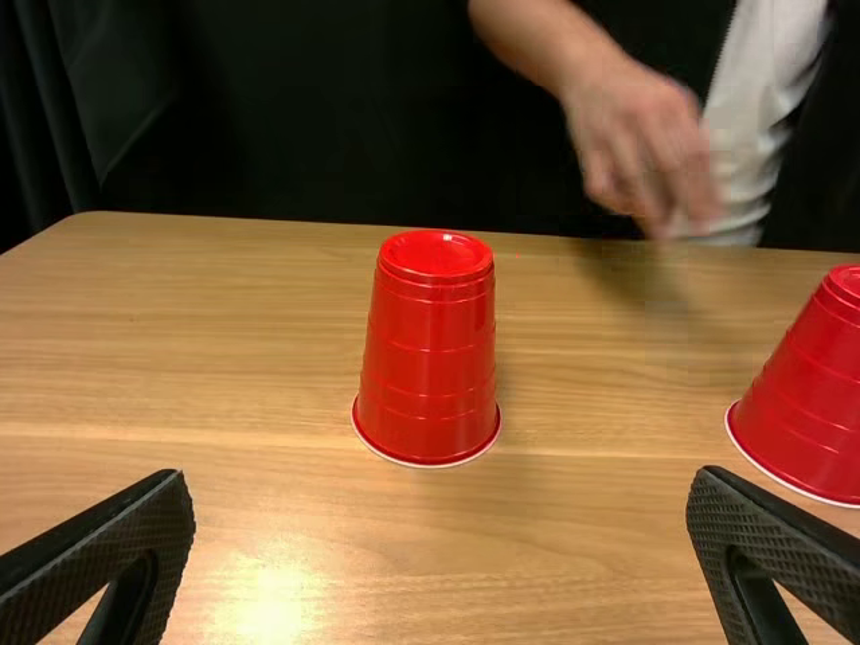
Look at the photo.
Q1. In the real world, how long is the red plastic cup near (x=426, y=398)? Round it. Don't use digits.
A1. thirteen centimetres

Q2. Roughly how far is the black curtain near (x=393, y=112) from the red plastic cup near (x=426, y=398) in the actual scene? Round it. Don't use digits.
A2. forty-six centimetres

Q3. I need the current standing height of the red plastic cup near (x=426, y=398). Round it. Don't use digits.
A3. eleven centimetres

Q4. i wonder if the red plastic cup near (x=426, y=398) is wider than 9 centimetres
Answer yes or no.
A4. no

